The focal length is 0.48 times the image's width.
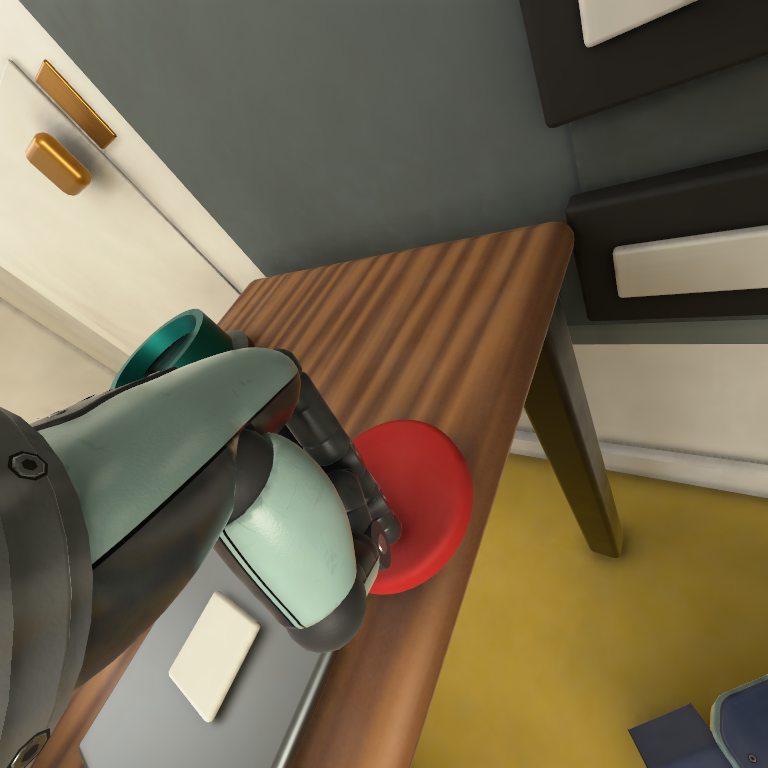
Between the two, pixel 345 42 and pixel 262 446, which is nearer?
pixel 262 446

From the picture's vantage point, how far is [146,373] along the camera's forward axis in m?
0.494

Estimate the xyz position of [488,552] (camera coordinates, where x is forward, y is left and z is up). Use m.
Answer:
(0.959, -0.257, -0.414)

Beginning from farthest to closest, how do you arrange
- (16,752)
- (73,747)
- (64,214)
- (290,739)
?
(64,214), (73,747), (290,739), (16,752)

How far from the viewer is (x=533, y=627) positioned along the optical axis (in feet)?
2.703

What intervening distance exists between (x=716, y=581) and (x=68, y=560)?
1.008 metres

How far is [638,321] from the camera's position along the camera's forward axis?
0.438 m

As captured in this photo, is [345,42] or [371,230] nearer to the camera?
[345,42]

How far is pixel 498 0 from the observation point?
269 millimetres

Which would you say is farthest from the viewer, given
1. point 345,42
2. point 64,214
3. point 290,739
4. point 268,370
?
point 64,214

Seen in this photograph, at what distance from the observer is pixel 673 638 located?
0.711 metres

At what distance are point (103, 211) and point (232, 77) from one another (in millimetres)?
517

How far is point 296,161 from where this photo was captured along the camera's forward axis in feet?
1.491

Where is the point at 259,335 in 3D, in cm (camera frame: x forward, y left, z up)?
(49.6, 15.8, 6.2)

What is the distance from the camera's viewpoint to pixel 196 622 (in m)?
0.254

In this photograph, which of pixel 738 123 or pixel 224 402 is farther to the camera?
pixel 738 123

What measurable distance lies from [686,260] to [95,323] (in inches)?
70.22

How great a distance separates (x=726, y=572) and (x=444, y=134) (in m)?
0.902

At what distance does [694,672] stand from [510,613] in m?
0.317

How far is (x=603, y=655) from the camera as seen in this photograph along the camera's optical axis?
74.4 cm

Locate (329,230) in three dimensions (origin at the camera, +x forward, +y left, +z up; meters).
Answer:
(0.526, 0.073, 0.207)

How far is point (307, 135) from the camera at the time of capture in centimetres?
42.0

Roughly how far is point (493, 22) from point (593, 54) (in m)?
0.080
